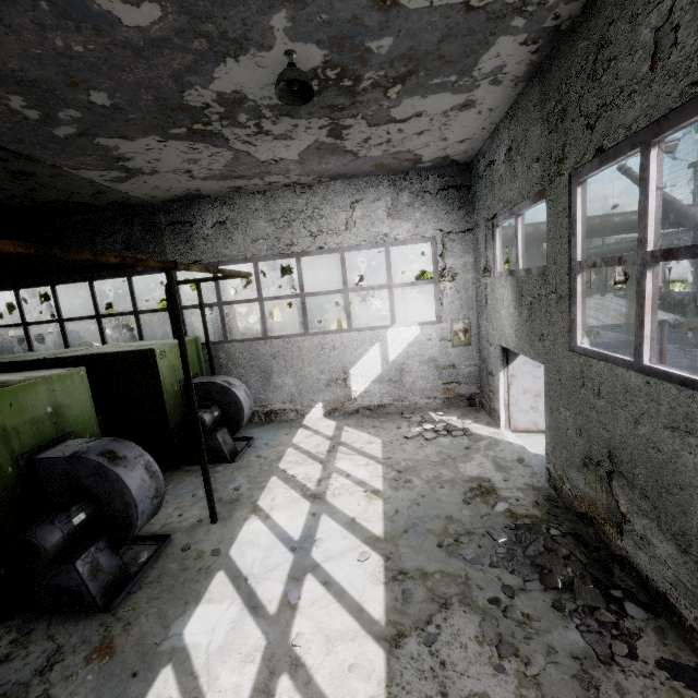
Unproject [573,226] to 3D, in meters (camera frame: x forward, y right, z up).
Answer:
(4.89, 3.14, 1.72)

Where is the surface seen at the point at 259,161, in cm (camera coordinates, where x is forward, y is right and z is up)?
(793, -205, 425)

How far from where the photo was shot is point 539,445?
8.00 m

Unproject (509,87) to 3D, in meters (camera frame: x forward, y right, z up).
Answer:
(5.89, 2.72, 4.41)

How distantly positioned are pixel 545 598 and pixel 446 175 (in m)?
9.42

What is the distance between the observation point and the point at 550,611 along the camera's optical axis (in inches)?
156

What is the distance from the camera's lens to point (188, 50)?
14.0ft

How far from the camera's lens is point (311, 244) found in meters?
10.2

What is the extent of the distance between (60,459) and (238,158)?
21.5 feet

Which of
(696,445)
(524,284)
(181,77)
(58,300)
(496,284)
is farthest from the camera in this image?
(58,300)

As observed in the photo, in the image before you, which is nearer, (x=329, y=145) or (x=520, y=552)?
(x=520, y=552)

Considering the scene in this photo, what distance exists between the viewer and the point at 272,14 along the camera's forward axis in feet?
12.7

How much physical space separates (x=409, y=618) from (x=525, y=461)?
435cm

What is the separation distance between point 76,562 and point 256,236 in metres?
8.39

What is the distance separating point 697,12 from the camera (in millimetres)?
2805

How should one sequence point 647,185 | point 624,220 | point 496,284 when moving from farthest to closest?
1. point 624,220
2. point 496,284
3. point 647,185

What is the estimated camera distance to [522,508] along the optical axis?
18.9 feet

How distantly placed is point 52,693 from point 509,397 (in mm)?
8905

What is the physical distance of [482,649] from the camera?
3641mm

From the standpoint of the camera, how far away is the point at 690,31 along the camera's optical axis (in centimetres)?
287

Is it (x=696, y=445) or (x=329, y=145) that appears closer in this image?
(x=696, y=445)

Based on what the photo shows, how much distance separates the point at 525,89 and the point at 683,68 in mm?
3521

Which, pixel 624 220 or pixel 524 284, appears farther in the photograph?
pixel 624 220
